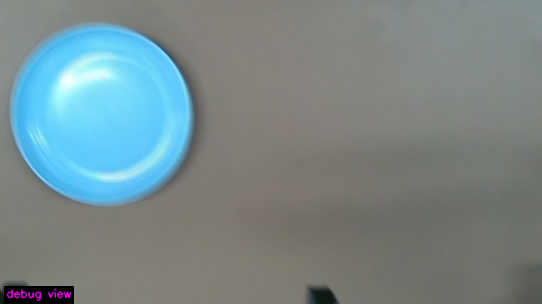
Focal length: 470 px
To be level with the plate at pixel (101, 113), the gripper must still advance 38 centimeters.
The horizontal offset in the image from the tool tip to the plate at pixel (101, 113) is 10 centimeters to the left.
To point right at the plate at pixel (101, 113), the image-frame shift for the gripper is up.
